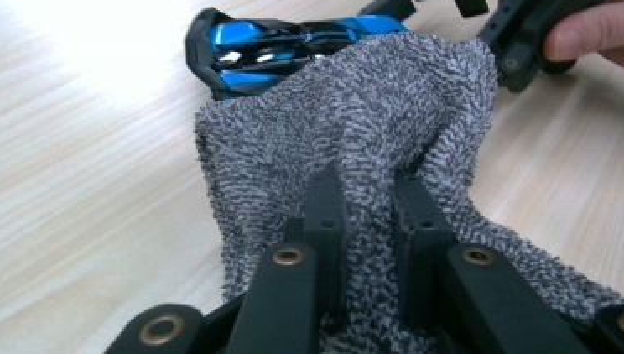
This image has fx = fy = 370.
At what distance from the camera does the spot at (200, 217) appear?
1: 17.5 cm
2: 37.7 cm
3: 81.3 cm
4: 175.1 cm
1
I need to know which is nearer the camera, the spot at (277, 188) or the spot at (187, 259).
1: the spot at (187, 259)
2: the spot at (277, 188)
2
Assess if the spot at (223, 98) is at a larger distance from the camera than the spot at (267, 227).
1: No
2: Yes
2
